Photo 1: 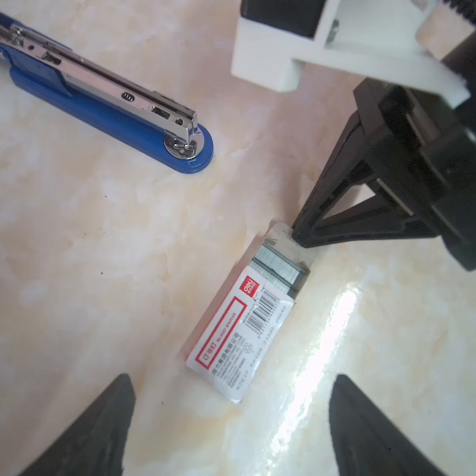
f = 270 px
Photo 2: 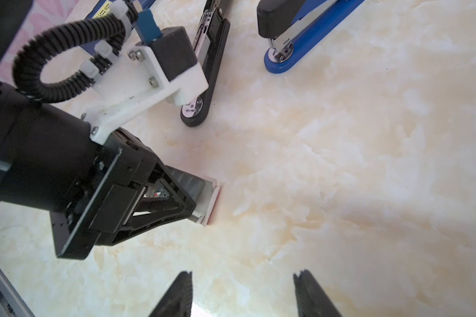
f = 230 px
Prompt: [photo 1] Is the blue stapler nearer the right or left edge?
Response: left

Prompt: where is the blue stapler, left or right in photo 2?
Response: right

